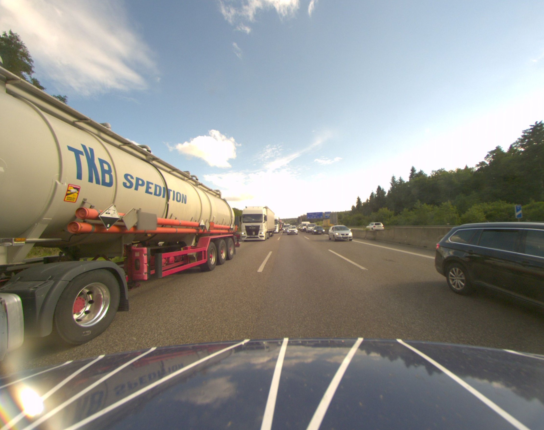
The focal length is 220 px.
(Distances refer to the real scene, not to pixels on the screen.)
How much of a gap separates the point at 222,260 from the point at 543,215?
44.6 metres

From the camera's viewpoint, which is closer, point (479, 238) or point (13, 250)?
point (13, 250)

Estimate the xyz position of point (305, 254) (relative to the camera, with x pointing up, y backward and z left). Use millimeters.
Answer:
(-2254, -12183, -1928)

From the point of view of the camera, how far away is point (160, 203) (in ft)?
17.8

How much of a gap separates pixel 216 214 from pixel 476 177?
3959 inches

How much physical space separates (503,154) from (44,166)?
100816mm

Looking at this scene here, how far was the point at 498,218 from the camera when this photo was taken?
119 ft

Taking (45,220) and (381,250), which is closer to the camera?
(45,220)

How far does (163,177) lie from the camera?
6698 millimetres

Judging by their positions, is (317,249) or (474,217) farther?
(474,217)

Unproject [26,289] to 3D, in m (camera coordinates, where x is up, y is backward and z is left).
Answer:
(-0.94, -2.92, 3.05)

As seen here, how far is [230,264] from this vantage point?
10.1 metres

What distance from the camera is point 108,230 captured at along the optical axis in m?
3.65

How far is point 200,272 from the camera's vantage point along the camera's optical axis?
8387 mm

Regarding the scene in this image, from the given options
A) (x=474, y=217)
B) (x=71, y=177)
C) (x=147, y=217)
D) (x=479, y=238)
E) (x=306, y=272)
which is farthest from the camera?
(x=474, y=217)

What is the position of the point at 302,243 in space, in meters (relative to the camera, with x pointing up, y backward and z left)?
(-2.62, -19.77, -2.84)

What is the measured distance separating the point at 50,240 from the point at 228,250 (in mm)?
7111

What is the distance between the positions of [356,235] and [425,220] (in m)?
32.2

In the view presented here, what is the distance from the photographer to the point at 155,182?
219 inches

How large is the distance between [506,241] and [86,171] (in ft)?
22.4

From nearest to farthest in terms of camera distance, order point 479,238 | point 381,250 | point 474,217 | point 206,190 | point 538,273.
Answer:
point 538,273 → point 479,238 → point 206,190 → point 381,250 → point 474,217

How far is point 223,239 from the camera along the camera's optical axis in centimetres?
945

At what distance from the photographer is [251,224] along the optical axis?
23.4 metres
